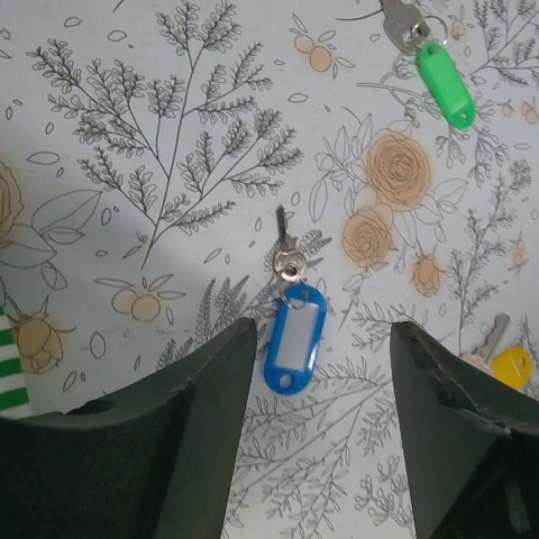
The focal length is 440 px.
Q: Is the gap between the fingertips and the blue key tag seen at (x=302, y=303) smaller than 8 cm? (yes/no)
A: yes
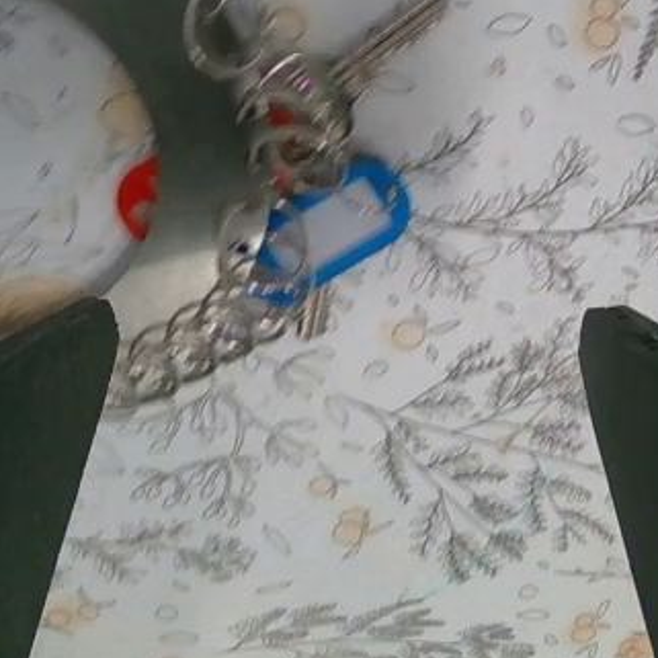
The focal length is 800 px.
Q: Is the gap between the fingertips and the blue plastic key tag smaller than 2 cm? (yes/no)
A: no
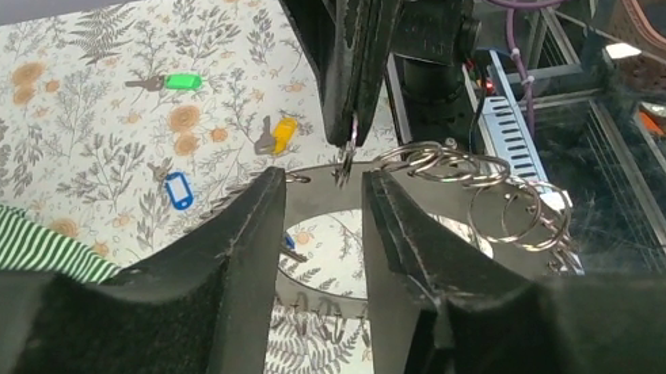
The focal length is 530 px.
Q: Is the gap between the fingertips and the blue plastic key tag seen at (x=181, y=194) smaller than 96 cm? (yes/no)
A: yes
